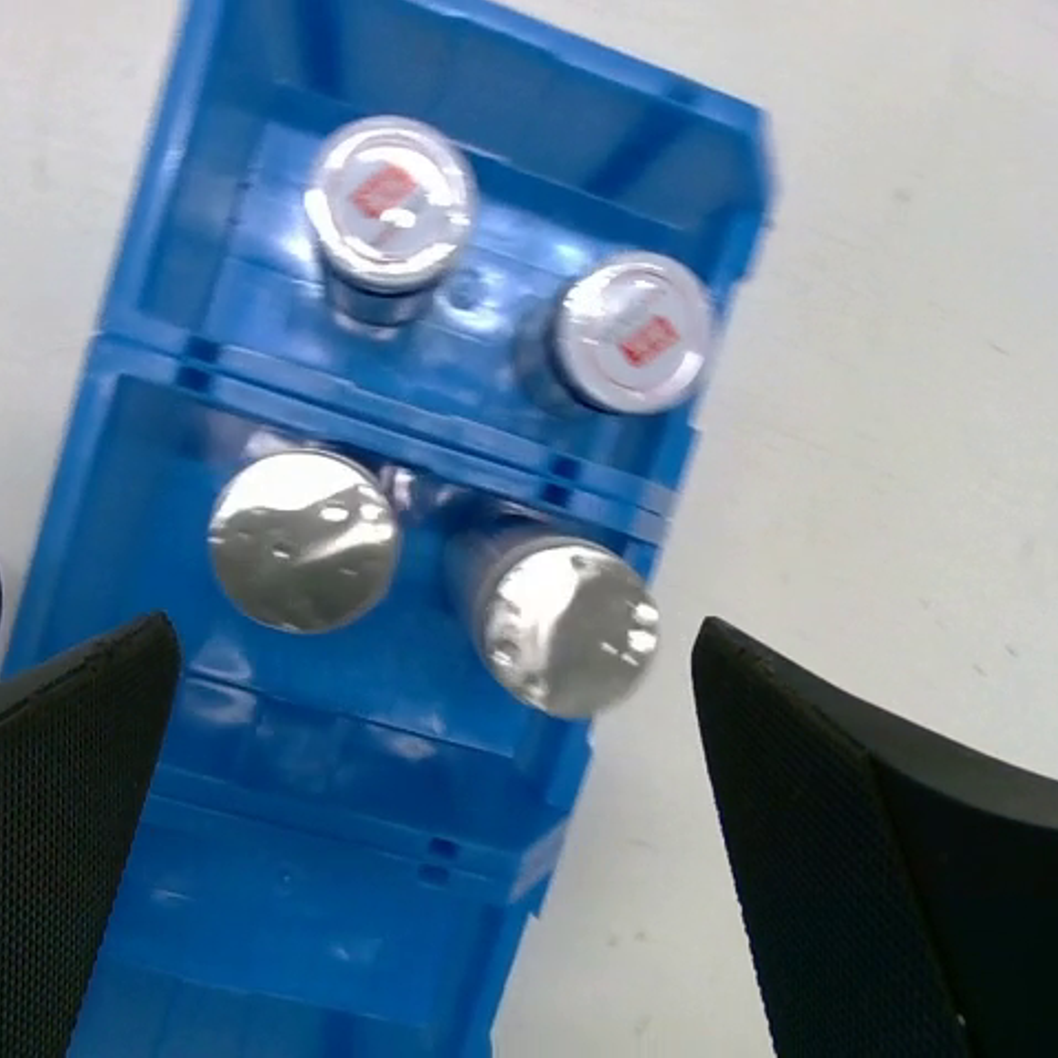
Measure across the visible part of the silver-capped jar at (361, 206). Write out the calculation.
True size ≈ 5.9 cm
Endpoints: (310, 178), (455, 258)
Size in pixels = √((455 - 310)² + (258 - 178)²) = 166 px
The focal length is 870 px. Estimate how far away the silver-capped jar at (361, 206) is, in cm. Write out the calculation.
Distance = focal length · true size / size in pixels = 870 · 5.9 / 166 = 30.9 cm
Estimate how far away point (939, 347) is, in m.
0.448
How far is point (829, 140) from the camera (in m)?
0.429
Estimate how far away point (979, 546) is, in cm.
46.3
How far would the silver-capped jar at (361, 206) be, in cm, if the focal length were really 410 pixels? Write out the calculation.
Distance = focal length · true size / size in pixels = 410 · 5.9 / 166 = 14.6 cm
